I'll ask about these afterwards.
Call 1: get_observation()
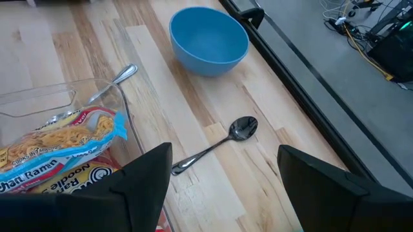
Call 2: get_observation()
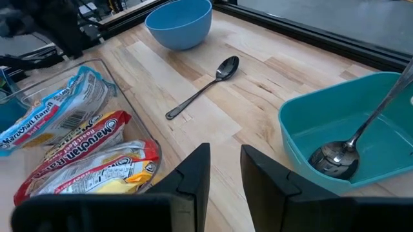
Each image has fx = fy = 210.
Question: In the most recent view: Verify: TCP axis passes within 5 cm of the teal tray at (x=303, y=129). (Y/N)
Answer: N

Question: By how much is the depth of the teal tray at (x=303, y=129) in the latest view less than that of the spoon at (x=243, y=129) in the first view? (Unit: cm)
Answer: 8.7

